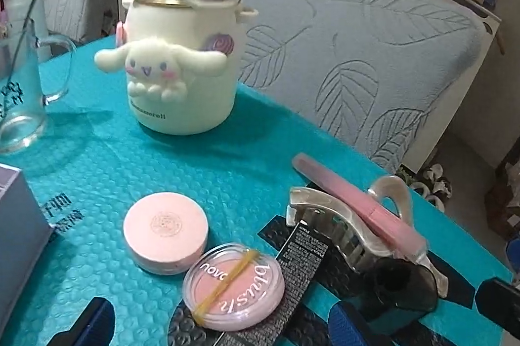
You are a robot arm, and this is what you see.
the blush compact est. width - 5 cm
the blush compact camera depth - 15 cm
